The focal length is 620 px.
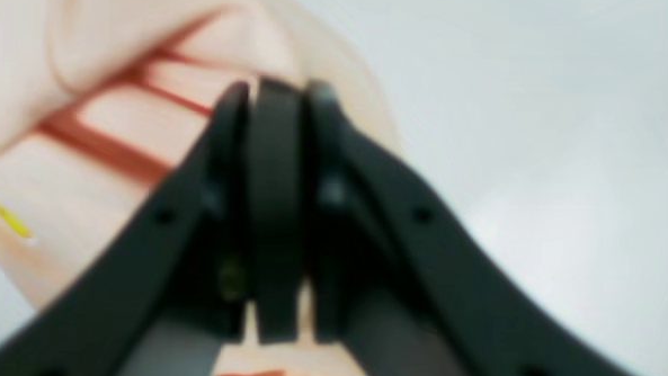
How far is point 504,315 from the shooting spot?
6.9cm

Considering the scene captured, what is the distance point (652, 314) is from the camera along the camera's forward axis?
0.320 metres

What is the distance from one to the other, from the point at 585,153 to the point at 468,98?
7.3 centimetres

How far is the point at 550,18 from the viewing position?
387mm

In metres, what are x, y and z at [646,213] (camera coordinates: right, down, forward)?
(0.164, 0.013, 0.338)

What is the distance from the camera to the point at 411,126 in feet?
1.236

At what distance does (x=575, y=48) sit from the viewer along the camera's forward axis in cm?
37.8

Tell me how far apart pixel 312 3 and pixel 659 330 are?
0.283 metres

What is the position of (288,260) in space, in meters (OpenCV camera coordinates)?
(-0.007, 0.011, 0.096)

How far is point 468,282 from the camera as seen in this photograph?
0.241 ft

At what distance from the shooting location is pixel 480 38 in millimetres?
391

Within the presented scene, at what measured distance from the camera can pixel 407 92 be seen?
385 millimetres

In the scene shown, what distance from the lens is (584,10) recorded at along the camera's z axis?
385mm

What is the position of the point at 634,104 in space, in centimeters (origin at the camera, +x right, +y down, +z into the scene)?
(17.0, -4.8, 36.0)
